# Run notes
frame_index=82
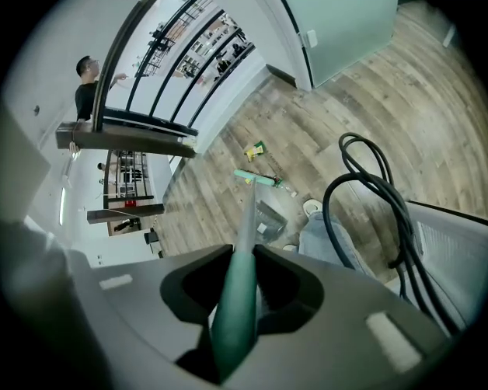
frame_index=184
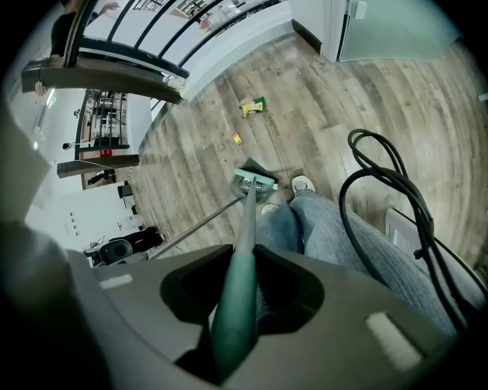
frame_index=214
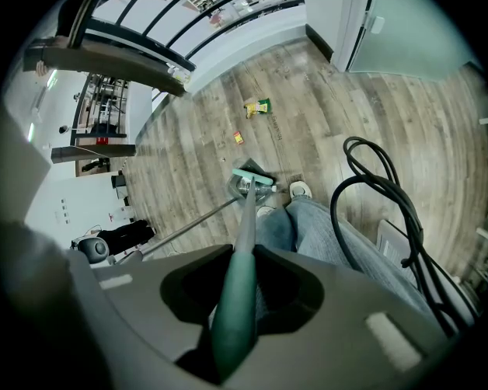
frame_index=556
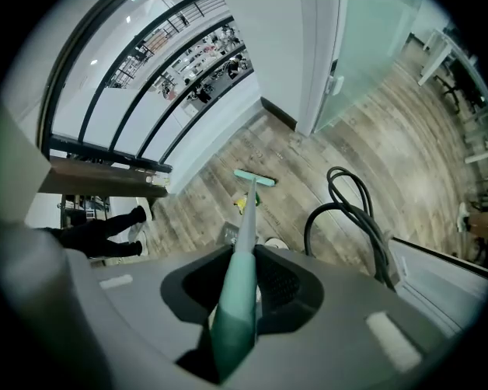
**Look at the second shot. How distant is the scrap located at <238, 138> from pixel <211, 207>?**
roughly 61 cm

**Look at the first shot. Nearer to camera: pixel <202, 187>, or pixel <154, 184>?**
Pixel <202, 187> sits closer.

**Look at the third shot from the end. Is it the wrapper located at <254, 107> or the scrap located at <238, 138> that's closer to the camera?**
The closer one is the wrapper.

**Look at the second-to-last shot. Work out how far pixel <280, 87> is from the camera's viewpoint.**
Its depth is about 54 cm.

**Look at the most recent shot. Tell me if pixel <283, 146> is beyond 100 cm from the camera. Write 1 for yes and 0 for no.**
0

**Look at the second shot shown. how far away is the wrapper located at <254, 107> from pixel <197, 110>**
They're about 54 cm apart.

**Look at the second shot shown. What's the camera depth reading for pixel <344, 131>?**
I'd say 46 cm.

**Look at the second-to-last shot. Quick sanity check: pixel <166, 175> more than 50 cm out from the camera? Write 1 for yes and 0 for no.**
1

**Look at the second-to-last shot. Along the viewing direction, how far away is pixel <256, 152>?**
Roughly 71 cm from the viewpoint.

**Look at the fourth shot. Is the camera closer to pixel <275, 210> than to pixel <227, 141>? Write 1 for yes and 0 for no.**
1

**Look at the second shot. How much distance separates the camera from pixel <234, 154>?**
Looks like 78 cm.

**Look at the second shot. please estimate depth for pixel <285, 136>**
About 61 cm.

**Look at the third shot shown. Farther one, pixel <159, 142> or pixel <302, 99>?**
The farther one is pixel <159, 142>.

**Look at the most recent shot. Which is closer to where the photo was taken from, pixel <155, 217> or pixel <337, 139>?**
Pixel <337, 139> is closer to the camera.

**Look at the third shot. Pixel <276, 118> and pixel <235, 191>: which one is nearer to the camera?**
Closer: pixel <276, 118>

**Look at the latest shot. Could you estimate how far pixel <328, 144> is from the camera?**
Approximately 62 cm.

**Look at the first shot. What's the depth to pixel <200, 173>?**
Roughly 127 cm from the viewpoint.

